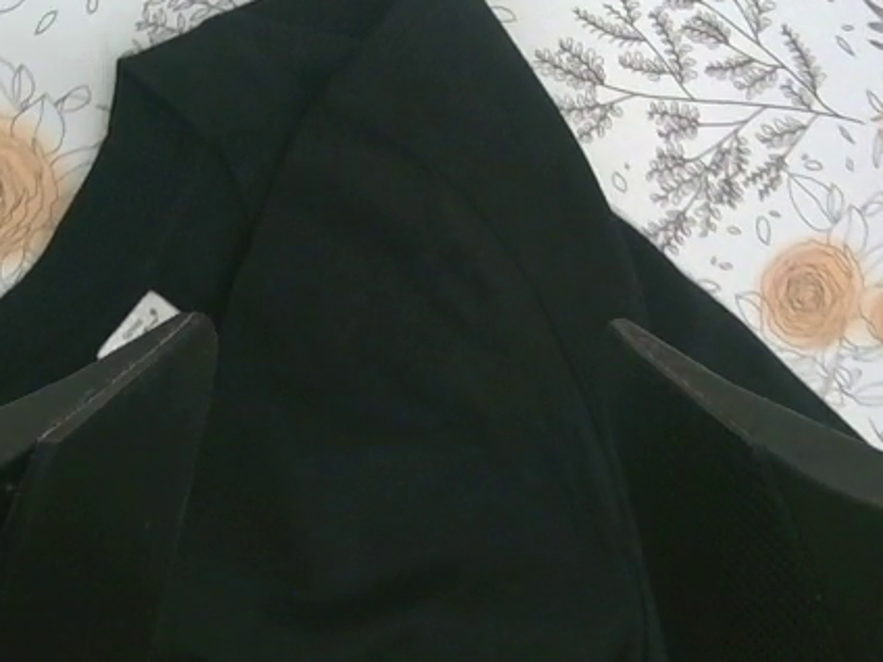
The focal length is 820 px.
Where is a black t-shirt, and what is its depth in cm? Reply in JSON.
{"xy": [338, 171], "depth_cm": 25.0}
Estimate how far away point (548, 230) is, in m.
0.26
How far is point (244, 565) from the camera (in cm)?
26.5
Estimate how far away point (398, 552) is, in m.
0.27
